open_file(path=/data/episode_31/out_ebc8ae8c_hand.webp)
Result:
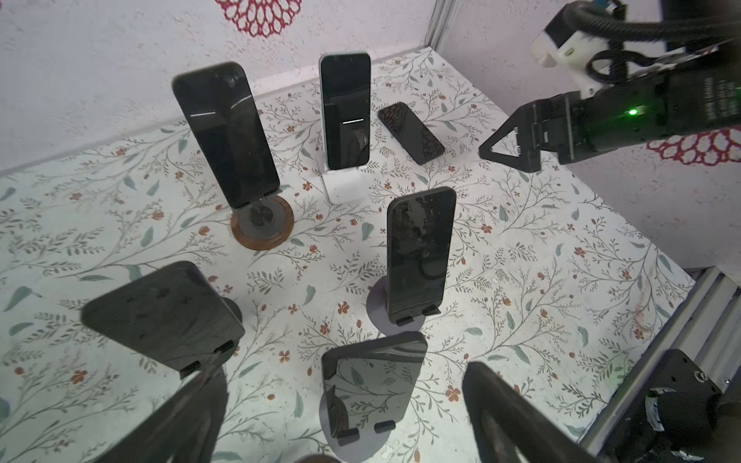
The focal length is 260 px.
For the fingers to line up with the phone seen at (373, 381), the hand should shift 1.9cm right.
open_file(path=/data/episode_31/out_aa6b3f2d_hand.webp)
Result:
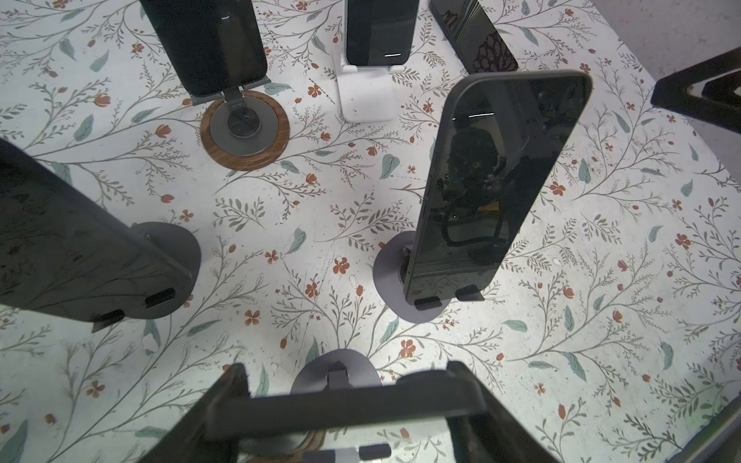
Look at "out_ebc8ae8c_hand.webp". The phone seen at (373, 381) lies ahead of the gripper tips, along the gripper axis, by 6.1cm.
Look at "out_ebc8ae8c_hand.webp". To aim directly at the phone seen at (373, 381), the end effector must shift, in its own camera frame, down.
